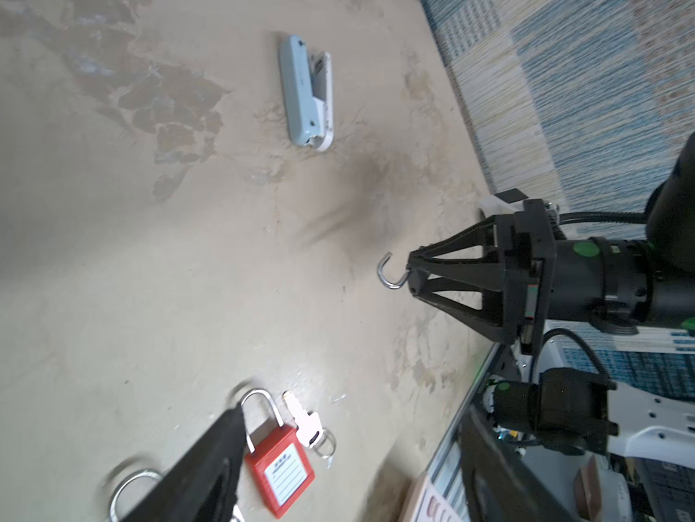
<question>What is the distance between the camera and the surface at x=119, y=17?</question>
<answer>Looks like 23.5 centimetres.</answer>
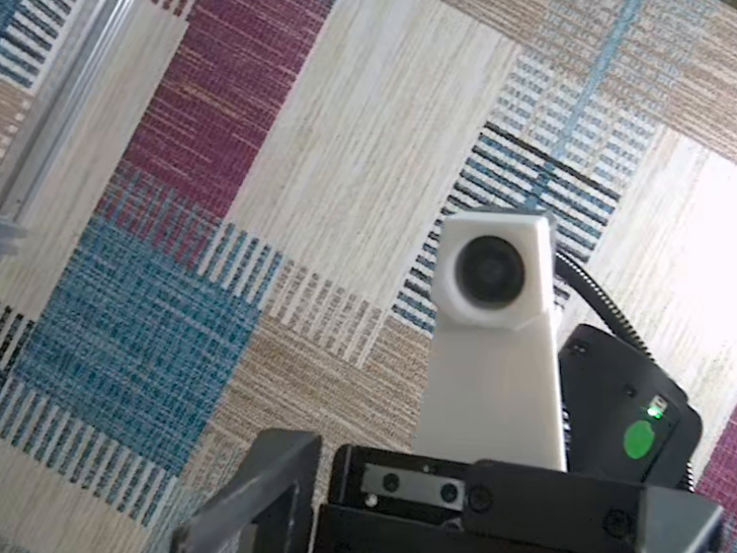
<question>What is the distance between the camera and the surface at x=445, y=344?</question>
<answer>Looks like 22.3 centimetres.</answer>
